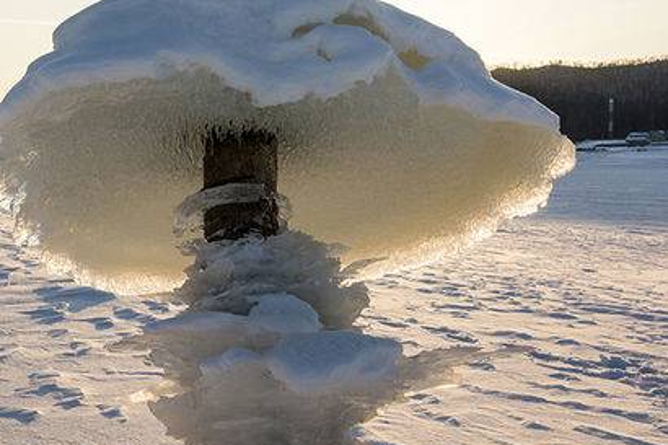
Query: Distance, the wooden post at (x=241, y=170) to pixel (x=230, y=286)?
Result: 33 centimetres.
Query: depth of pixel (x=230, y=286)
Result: 332 centimetres.
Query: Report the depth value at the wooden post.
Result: 333 centimetres.
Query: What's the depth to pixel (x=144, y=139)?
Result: 346 centimetres.
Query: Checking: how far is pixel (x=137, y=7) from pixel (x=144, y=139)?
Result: 47 centimetres.
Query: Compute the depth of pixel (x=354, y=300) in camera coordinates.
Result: 340 centimetres.
